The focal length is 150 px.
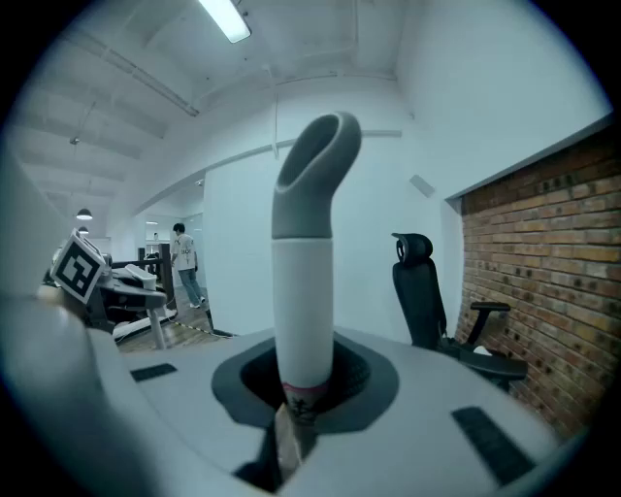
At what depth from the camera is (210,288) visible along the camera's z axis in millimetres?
1508

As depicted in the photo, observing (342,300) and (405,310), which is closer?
(405,310)

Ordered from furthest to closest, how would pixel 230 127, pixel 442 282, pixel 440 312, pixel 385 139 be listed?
pixel 230 127, pixel 385 139, pixel 442 282, pixel 440 312

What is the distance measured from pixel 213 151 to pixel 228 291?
1700mm

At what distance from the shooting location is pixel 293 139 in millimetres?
1208

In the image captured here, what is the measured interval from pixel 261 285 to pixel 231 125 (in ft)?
6.464

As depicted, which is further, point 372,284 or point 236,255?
point 236,255

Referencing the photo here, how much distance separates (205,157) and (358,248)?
2.121 meters

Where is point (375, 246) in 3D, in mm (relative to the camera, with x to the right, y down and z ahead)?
(530, -32, 1149)

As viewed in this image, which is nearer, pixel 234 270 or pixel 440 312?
pixel 440 312

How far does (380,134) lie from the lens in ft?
3.573

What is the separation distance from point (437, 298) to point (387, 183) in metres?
0.964

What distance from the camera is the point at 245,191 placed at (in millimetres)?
1383

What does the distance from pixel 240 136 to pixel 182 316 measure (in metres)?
2.854

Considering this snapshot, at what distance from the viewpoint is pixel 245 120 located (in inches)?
52.06

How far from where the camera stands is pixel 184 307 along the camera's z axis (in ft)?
7.496

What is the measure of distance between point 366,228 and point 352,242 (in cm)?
16.1

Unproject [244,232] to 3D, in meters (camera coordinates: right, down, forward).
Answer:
(-0.681, -0.176, 1.394)

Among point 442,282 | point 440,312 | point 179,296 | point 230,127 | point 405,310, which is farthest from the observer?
point 179,296

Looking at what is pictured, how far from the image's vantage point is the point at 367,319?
3.822 ft

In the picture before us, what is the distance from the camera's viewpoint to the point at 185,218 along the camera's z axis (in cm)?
331.1

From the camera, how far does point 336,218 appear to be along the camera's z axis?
121.3cm

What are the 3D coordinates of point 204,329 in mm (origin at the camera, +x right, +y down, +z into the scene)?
(-1484, 1102, 1611)
